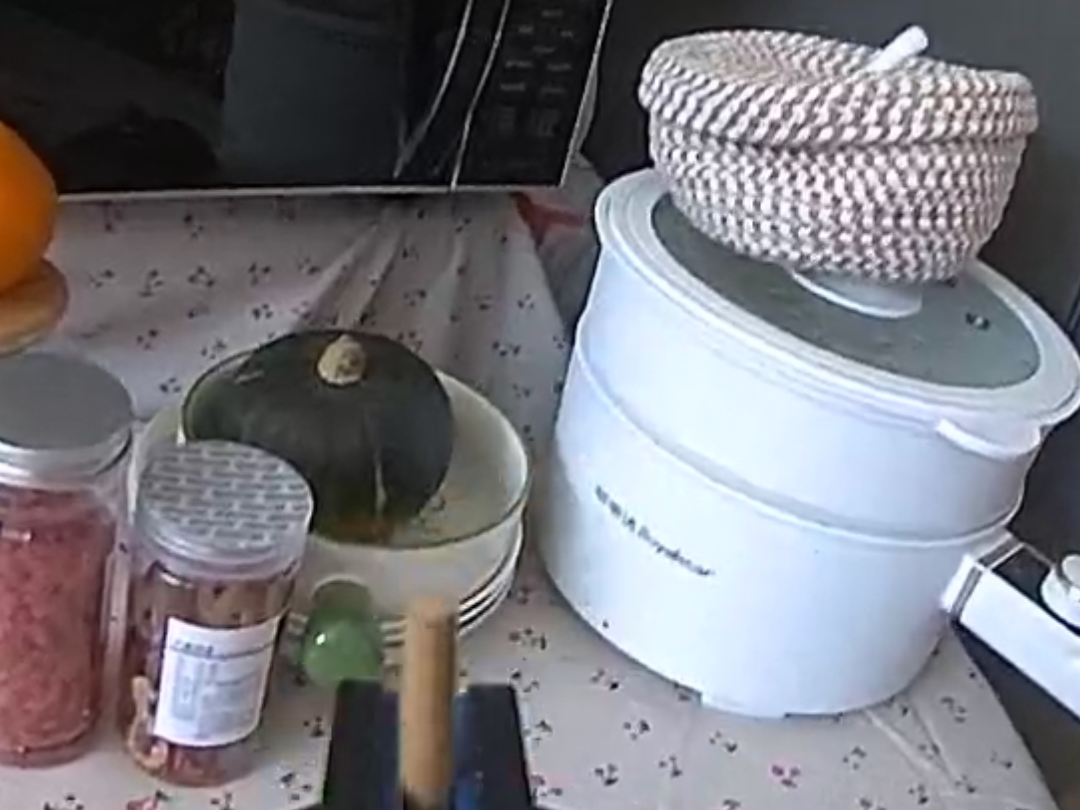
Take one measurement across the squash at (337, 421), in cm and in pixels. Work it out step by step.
True size ≈ 9.8 cm
Edges: (247, 351), (433, 496)
Apparent size = √((433 − 247)² + (496 − 351)²) = 236 px
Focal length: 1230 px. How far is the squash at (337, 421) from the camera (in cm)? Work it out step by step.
Distance = focal length × true size ÷ apparent size = 1230 × 9.8 ÷ 236 = 51.1 cm
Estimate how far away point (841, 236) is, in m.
0.46
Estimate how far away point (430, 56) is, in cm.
61.3
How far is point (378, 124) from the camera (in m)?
0.62
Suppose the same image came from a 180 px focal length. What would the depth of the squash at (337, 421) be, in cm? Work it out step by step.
Distance = focal length × true size ÷ apparent size = 180 × 9.8 ÷ 236 = 7.5 cm
